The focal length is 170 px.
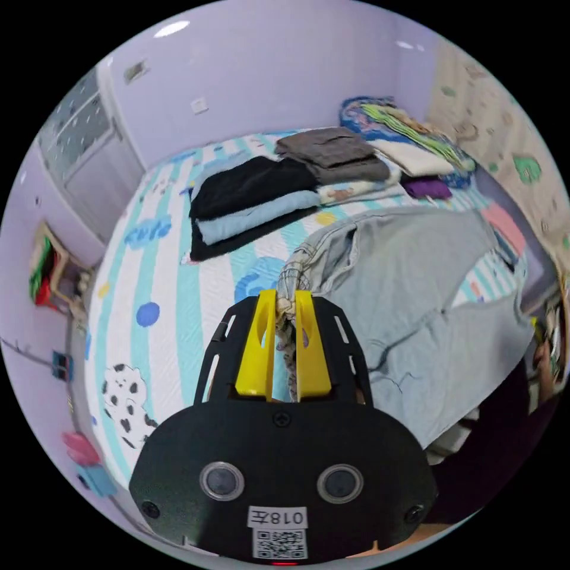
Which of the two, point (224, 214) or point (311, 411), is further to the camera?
point (224, 214)

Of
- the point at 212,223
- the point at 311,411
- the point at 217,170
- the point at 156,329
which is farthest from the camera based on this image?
the point at 217,170

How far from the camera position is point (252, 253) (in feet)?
1.44

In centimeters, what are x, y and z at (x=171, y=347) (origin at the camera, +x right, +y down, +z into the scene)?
(-26.3, 13.1, 31.3)

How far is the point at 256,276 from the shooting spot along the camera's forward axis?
1.335 ft

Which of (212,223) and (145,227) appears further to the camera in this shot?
(145,227)

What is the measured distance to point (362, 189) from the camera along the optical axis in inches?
19.25

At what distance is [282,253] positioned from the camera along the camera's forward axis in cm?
43.9

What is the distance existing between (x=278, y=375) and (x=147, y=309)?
386 mm

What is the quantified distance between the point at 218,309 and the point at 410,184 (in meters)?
0.90

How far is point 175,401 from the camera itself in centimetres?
25.5

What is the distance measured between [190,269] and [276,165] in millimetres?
430

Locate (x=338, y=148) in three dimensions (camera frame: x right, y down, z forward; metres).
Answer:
(0.186, -0.511, 0.455)

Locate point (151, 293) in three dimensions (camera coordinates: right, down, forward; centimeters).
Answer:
(-38.5, 0.9, 38.1)

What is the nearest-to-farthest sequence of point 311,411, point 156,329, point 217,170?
point 311,411 < point 156,329 < point 217,170

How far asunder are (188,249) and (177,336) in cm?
26.6

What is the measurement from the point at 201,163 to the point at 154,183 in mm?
343

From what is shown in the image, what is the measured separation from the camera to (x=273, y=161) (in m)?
0.49

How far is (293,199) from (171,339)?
0.48m

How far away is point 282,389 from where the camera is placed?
0.904 feet

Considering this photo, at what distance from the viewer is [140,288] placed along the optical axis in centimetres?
38.7

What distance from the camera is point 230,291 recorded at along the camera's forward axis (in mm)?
386

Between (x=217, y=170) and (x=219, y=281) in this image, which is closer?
(x=219, y=281)
